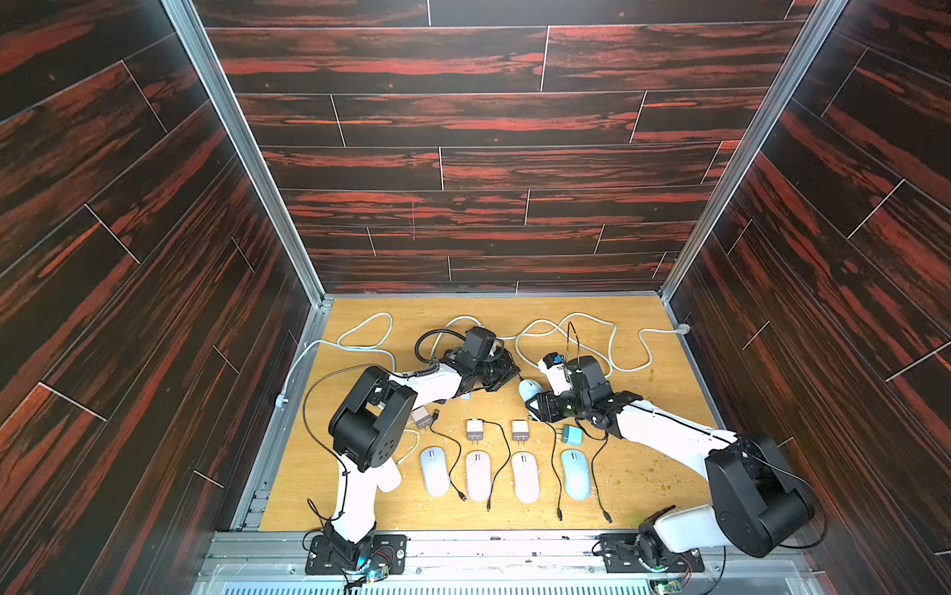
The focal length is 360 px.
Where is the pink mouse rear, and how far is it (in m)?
(527, 485), 0.834 m
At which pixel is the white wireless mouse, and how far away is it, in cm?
(395, 476), 85.0 cm
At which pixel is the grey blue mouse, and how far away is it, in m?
(577, 480), 0.833 m
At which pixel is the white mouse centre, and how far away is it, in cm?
(433, 460), 84.7 cm
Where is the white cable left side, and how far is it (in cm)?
(282, 400), 101.2 cm
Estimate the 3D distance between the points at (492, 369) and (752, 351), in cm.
62.6
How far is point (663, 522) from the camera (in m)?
0.63
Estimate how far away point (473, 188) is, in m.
0.95
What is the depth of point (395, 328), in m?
1.14
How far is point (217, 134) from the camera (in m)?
0.80
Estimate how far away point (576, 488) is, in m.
0.83
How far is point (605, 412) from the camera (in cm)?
64.9
